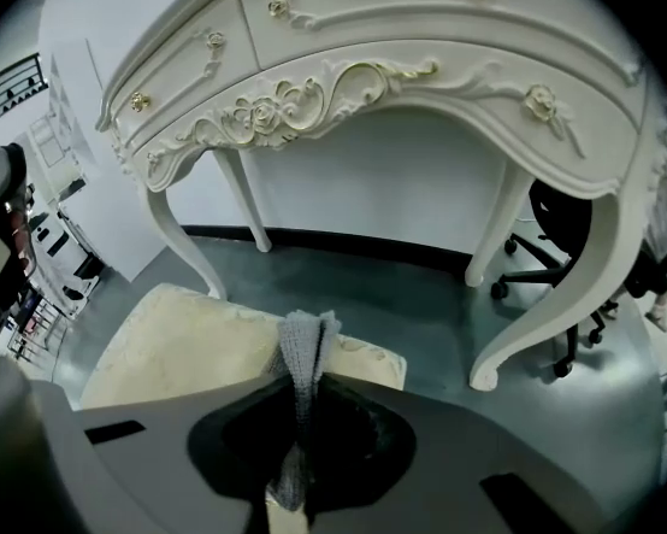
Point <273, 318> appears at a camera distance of 14.8 cm.
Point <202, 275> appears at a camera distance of 55.7 cm.
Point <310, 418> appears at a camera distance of 8.9 cm.
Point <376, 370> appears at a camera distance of 11.3 cm.
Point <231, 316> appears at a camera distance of 14.5 cm.
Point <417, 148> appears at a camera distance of 47.4 cm.
